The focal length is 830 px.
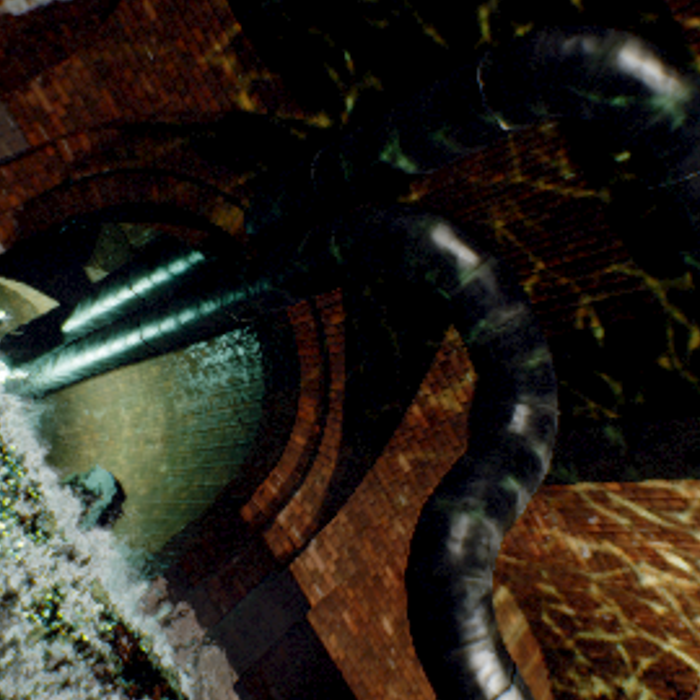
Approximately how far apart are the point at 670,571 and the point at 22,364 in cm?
928

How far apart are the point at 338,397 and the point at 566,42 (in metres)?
4.30

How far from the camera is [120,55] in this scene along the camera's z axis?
7.44m

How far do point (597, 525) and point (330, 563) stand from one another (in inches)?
104

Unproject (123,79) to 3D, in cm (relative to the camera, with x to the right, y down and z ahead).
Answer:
(-212, -249, 746)

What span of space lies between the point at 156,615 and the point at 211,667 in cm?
67

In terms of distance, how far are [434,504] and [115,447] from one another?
28.9 ft

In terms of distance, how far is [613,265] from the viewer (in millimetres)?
7001

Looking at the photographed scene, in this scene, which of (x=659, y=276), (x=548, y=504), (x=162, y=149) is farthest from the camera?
(x=548, y=504)

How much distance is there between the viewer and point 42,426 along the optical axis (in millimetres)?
16676

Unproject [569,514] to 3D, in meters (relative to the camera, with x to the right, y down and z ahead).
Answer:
(2.13, 1.65, 8.57)

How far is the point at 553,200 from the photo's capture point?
7101 millimetres

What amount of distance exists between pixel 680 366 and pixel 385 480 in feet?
9.99

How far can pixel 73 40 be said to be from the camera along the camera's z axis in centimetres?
762

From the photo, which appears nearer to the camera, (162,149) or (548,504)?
(162,149)

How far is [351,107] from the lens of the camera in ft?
25.1

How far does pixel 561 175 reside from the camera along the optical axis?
694 cm

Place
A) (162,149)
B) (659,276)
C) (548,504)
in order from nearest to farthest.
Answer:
(659,276) < (162,149) < (548,504)

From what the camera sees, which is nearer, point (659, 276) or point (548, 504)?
point (659, 276)

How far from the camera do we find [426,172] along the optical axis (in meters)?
7.11

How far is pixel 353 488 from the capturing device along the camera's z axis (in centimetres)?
847

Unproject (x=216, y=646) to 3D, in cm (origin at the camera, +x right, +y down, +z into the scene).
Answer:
(-123, 267, 735)
